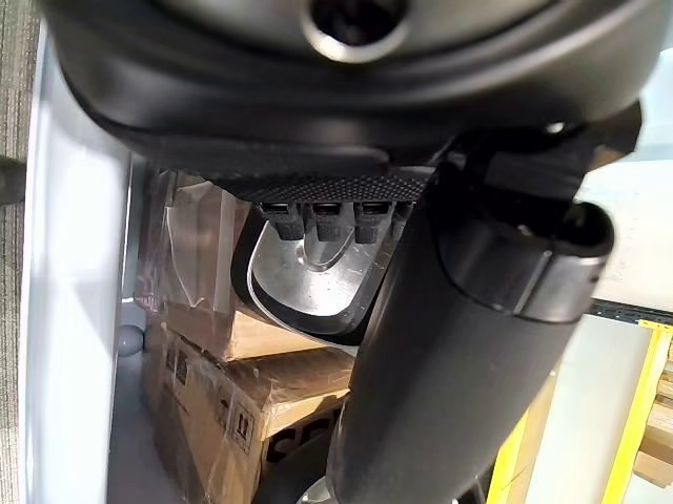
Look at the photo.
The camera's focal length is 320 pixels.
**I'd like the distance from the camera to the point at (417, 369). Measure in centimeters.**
5.8

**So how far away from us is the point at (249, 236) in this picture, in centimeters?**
19.5

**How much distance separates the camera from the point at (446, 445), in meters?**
0.065

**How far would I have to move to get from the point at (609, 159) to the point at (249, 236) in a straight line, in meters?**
0.178

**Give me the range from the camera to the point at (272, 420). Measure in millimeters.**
221

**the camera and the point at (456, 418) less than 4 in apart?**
yes

